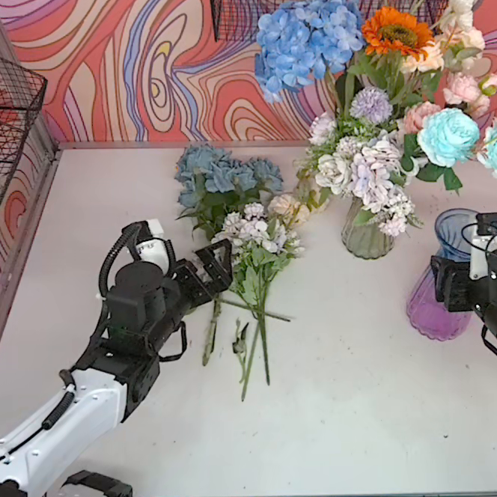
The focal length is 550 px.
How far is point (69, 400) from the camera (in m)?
0.550
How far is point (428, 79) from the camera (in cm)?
83.4
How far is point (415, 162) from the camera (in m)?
0.807
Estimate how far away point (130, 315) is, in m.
0.631
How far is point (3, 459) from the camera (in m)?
0.459
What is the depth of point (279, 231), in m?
0.972
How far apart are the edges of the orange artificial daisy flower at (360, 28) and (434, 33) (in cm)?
11.4
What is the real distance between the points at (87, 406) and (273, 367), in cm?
40.7
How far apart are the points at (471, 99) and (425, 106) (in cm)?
6.8
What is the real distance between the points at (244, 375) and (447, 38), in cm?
61.7
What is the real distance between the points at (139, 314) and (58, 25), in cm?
67.3
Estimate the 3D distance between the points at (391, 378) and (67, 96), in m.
0.867
